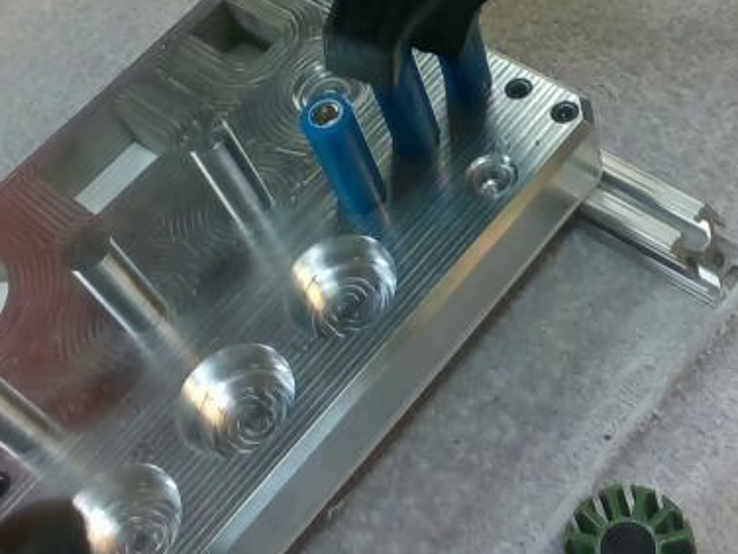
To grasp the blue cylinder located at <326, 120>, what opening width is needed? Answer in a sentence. It measures about 0.7 inches.
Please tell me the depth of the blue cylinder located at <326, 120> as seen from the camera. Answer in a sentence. I'd estimate 15.5 inches.
